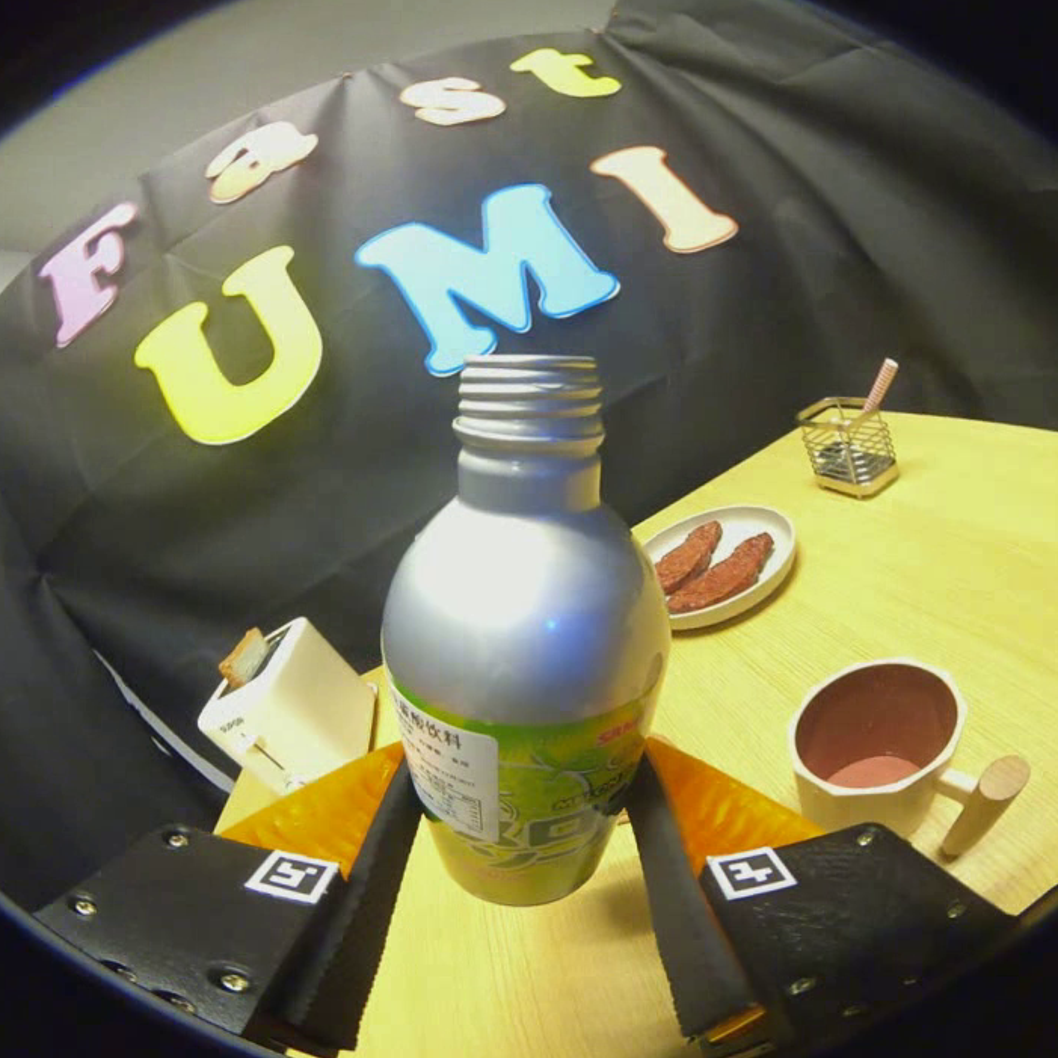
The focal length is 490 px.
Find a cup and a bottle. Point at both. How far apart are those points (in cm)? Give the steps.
Cup: pixel (879, 746), depth ≈ 18.7 cm
Bottle: pixel (522, 652), depth ≈ 8.2 cm
Difference across the image ≈ 20.5 cm
Depth difference = 18.7 − 8.2 = 10.5 cm
Distance = √(difference across the image² + depth difference²) = √(20.5² + 10.5²) = 23.0 cm
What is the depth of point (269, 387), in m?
0.61
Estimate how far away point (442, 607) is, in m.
0.09
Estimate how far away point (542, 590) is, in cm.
8.5
